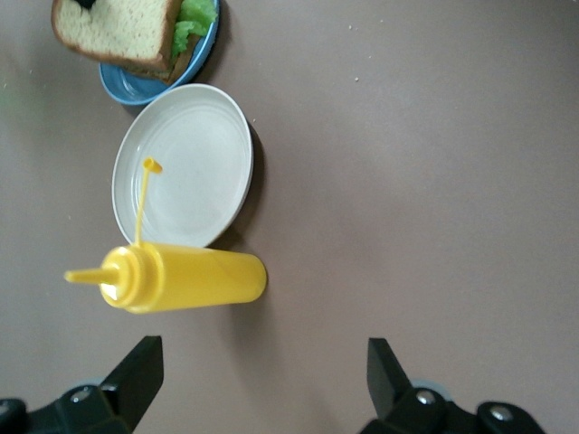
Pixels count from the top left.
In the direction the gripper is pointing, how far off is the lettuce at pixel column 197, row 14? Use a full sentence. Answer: For the fingertips to be even with the lettuce at pixel column 197, row 14, the arm must advance 27.5 centimetres.
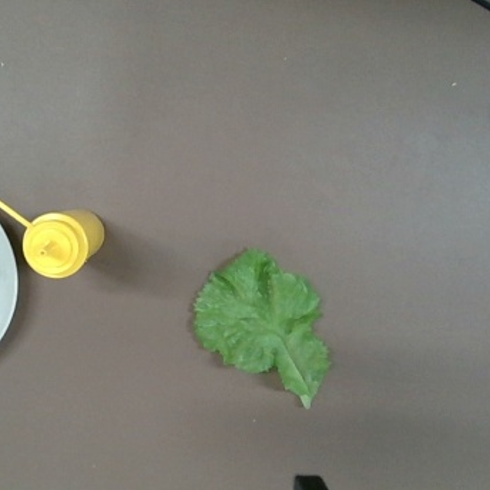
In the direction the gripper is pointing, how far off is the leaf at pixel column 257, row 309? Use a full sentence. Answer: For the fingertips to be even with the leaf at pixel column 257, row 309, the arm must advance 38.3 centimetres.
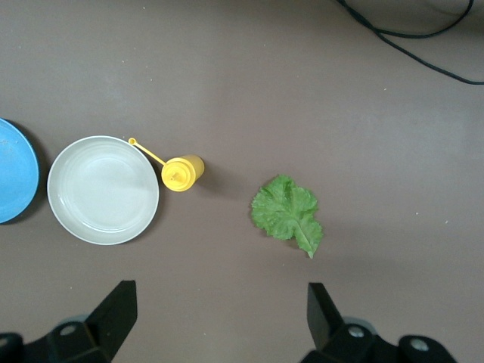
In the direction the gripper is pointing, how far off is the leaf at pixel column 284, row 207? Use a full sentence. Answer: For the fingertips to be even with the leaf at pixel column 284, row 207, the arm must advance 38.8 centimetres.
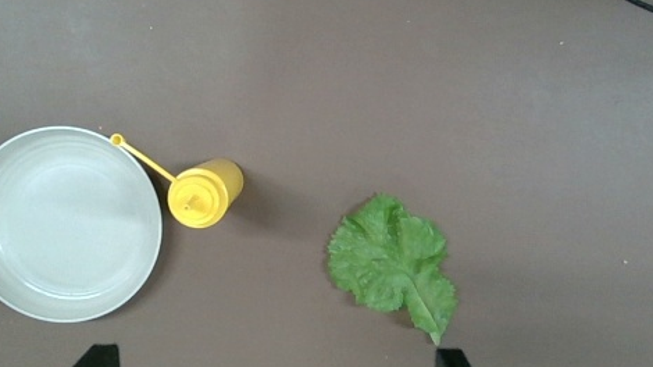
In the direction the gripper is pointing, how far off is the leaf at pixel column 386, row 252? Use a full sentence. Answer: For the fingertips to be even with the leaf at pixel column 386, row 252, the arm must advance 39.5 centimetres.
